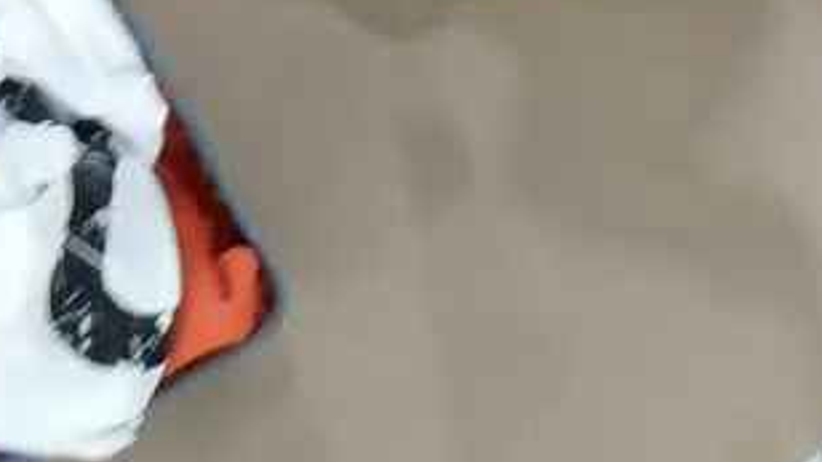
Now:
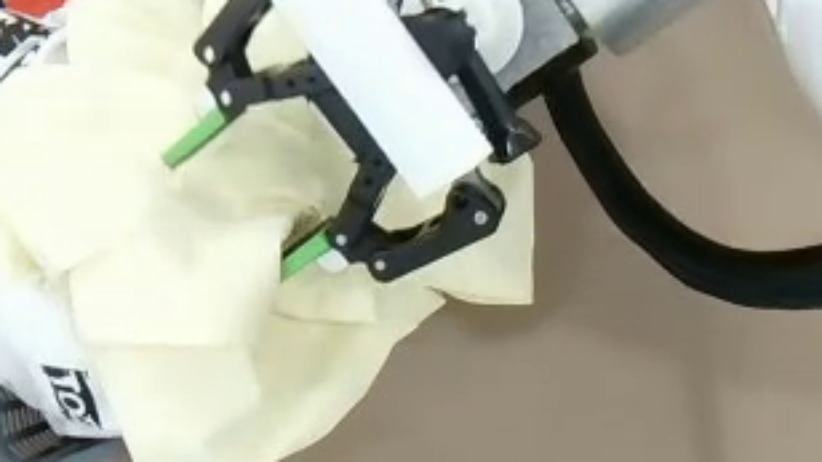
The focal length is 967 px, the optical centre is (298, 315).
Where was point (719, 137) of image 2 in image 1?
[666, 29]
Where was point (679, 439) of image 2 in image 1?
[637, 365]
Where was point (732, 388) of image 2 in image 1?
[693, 306]
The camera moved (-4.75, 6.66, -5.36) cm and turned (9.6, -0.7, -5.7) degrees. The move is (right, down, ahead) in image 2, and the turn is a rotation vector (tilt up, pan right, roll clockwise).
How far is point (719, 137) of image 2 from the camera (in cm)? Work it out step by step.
Same point in image 1: (666, 29)
Lens distortion: too large to triangulate
Estimated depth ≈ 64.0 cm
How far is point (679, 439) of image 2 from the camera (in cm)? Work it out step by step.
Same point in image 1: (637, 365)
Lens distortion: too large to triangulate
Estimated depth ≈ 62.6 cm
